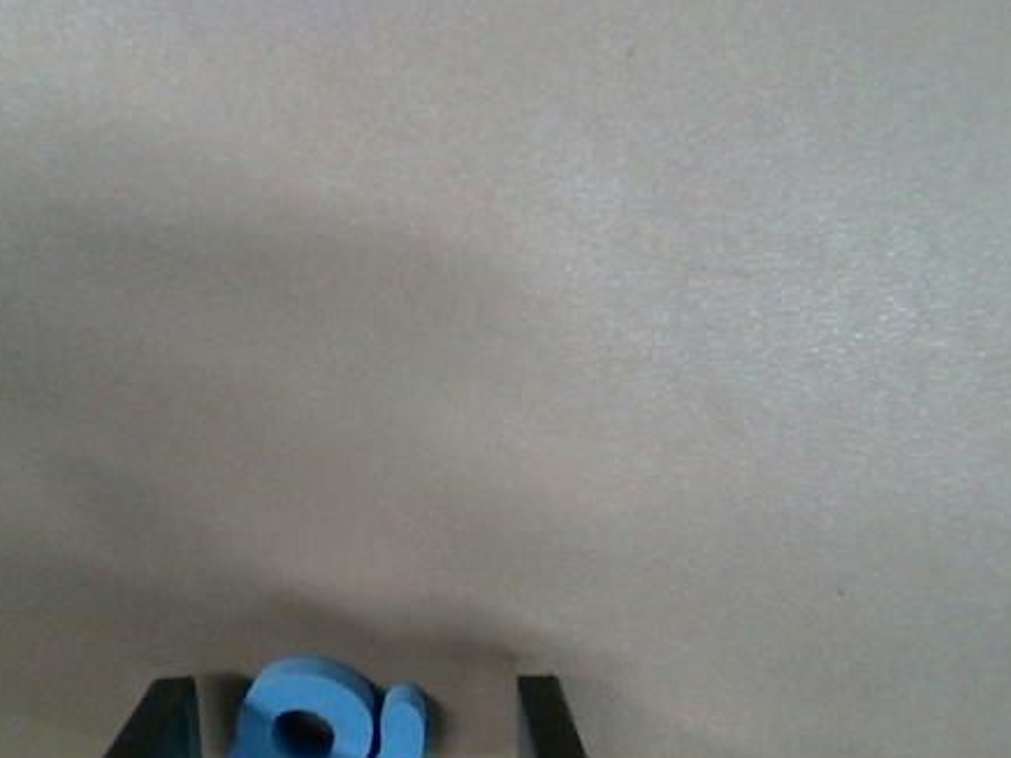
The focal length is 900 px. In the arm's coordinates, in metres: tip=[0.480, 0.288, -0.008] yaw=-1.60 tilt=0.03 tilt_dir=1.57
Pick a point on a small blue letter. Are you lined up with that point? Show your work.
Small blue letter: at (328, 738)
Going straight down, the gripper lands at: (356, 712)
Offset right in the image ≈ -0.005 m
Offset up in the image ≈ -0.003 m
Image right, in the arm's axes = (cos(yaw), sin(yaw)) = (cos(-1.60), sin(-1.60)) = (-0.029, -1.000)
Image up, in the arm's axes = (-sin(yaw), cos(yaw)) = (1.000, -0.029)
Move = offset right × image right + offset up × image up = -0.005 × (-0.029, -1.000) + (-0.003) × (1.000, -0.029) = (-0.003, 0.005) m
Target = tip + move = (0.480, 0.288) + (-0.003, 0.005) = (0.477, 0.293) m
Distance to move = √((-0.003)² + 0.005²) = 0.006 m
Lined up (within 0.02 m)? 0.006 < 0.02, so yes
